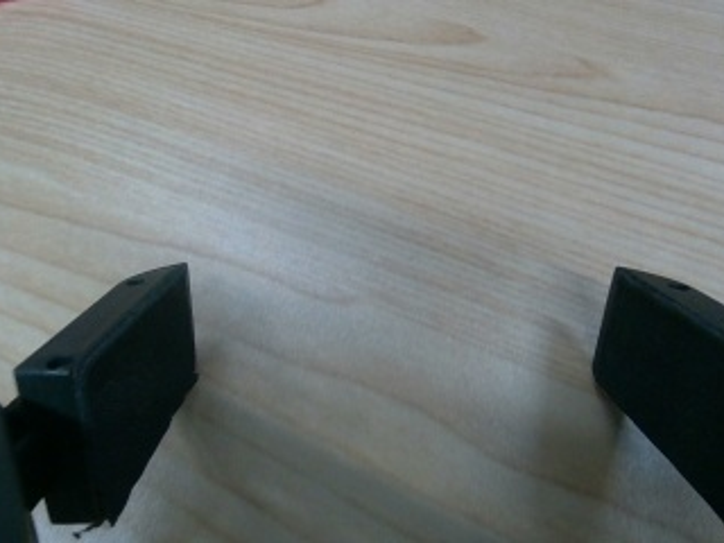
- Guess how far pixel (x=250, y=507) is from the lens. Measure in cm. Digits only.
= 8.8
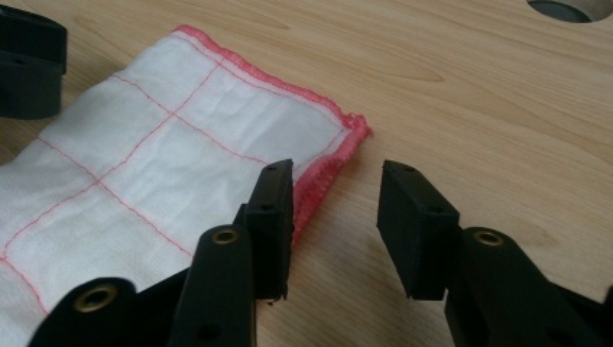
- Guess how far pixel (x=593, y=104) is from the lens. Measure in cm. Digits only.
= 15.2
